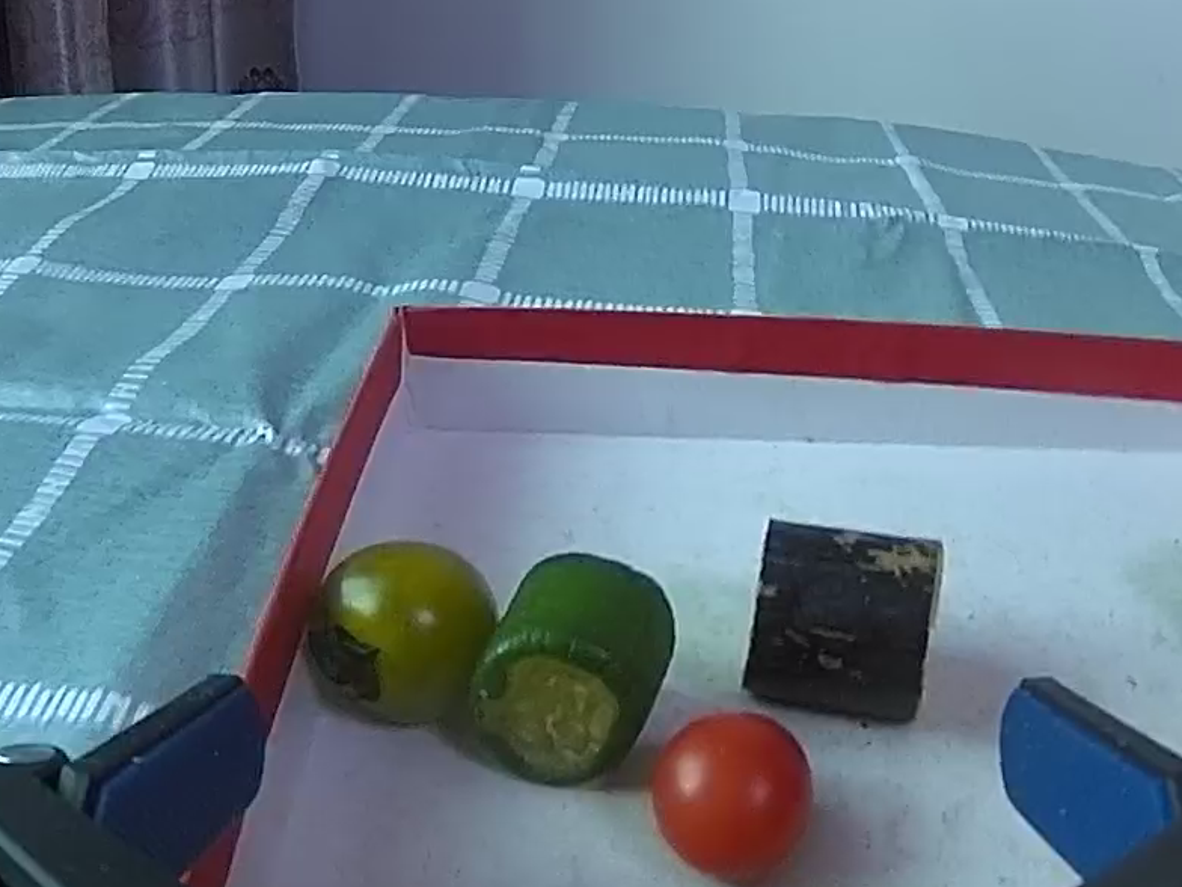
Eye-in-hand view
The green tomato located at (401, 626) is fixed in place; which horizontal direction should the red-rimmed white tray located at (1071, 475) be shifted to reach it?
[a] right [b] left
[b]
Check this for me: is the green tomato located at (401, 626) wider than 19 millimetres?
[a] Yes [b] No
[a]
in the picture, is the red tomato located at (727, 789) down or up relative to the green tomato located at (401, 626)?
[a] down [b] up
[a]
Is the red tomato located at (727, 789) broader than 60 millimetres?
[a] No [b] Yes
[a]
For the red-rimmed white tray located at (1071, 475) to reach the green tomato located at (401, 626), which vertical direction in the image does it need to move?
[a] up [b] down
[b]
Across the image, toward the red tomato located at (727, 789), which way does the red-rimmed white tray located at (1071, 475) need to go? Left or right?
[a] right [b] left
[b]
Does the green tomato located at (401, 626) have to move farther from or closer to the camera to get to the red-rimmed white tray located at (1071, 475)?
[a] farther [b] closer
[a]
